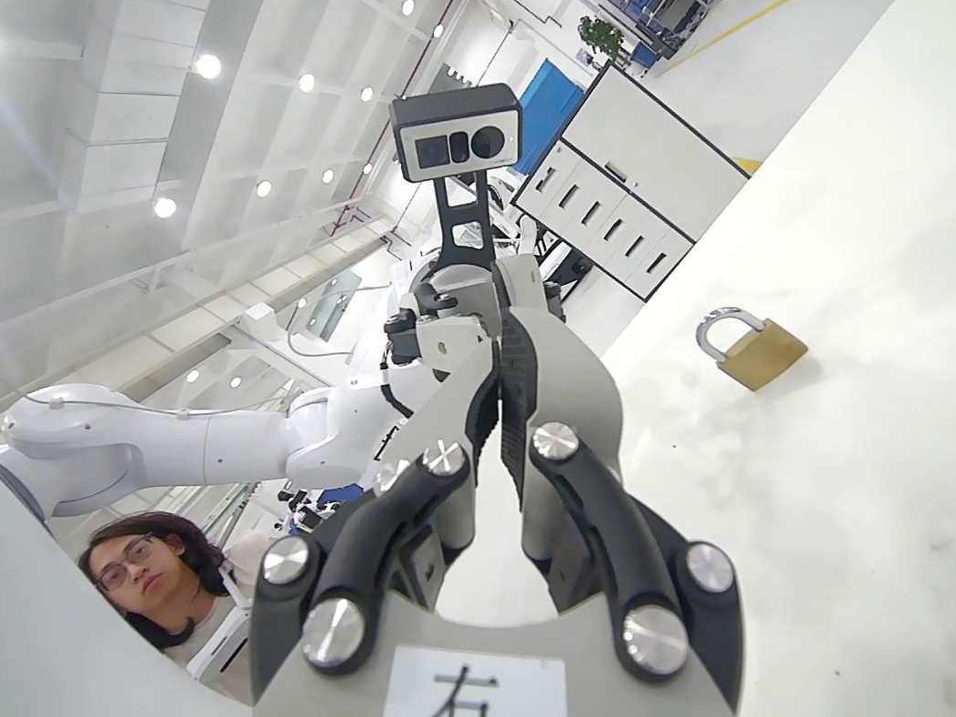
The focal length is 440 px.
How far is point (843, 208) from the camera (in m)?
0.30
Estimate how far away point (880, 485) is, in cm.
18.3
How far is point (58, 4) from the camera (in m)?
2.19
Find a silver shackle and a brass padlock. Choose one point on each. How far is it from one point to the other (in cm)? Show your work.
Silver shackle: at (722, 311), depth ≈ 28.5 cm
Brass padlock: at (767, 351), depth ≈ 27.6 cm
Offset across the image ≈ 3.6 cm
Depth offset = 28.5 − 27.6 = 0.9 cm
Distance = √(offset across the image² + depth offset²) = √(3.6² + 0.9²) = 3.7 cm
